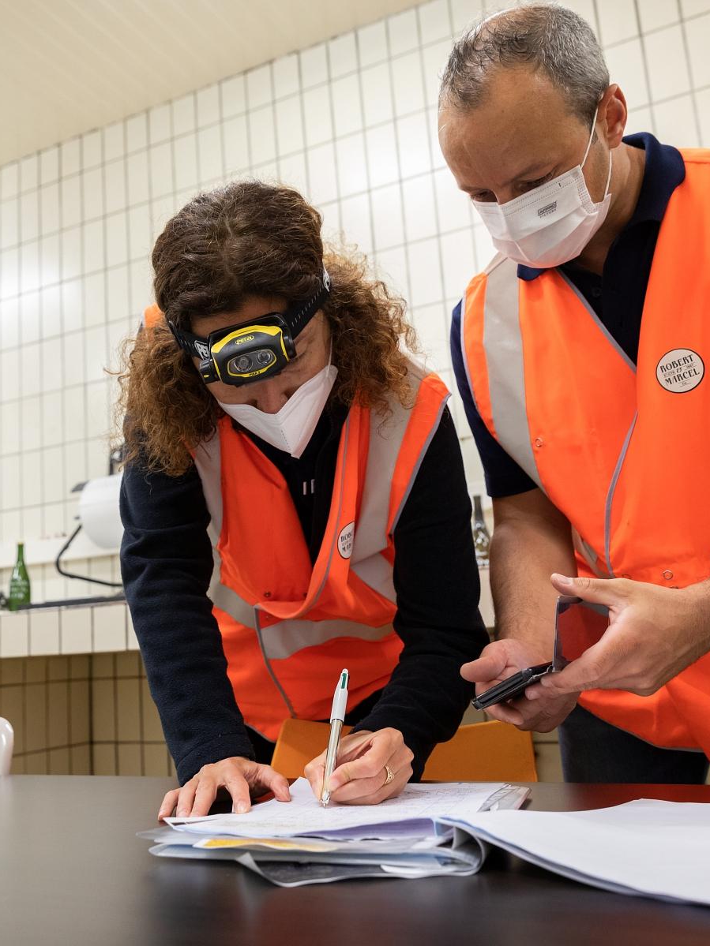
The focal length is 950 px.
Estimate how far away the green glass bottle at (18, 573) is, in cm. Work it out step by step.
Edges: (19, 542), (18, 610)
True size: about 27.1 cm
Apparent size = sqrt((19 - 18)^2 + (610 - 542)^2) = 68 px
Distance = focal length * true size / apparent size = 950 * 27.1 / 68 = 378.6 cm
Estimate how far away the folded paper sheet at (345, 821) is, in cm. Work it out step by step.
Edges: (167, 823), (526, 789)
True size: about 28.8 cm
Apparent size = sqrt((526 - 167)^2 + (823 - 789)^2) = 361 px
Distance = focal length * true size / apparent size = 950 * 28.8 / 361 = 75.8 cm
